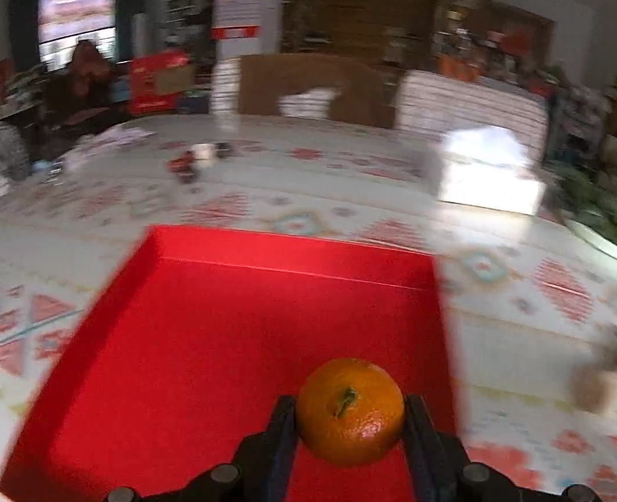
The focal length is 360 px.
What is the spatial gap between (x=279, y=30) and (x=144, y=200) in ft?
8.630

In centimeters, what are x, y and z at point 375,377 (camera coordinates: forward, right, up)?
(10.6, 2.1, -4.0)

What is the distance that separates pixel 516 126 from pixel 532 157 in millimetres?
99

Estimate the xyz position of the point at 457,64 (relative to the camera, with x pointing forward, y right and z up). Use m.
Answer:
(2.170, 1.014, 1.404)

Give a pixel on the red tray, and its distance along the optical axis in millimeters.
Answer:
[214,339], 223 millimeters

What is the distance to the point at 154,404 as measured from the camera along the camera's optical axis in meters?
0.180

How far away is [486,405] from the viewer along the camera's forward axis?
18.4 cm

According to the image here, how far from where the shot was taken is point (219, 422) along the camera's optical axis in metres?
0.174

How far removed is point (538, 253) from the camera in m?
0.335

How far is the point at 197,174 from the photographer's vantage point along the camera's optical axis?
0.454 metres

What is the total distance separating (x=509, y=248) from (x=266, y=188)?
0.283 m

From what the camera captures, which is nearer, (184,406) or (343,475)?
(343,475)

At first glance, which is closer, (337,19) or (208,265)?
(208,265)

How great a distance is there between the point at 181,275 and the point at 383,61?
3.515 m

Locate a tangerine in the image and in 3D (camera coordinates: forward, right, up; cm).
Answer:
[350, 412], at (9.7, 1.2, -4.8)

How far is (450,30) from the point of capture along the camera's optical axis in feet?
7.524

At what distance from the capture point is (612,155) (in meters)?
2.510

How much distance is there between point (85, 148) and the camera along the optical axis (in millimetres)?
629

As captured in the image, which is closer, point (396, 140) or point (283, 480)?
point (283, 480)
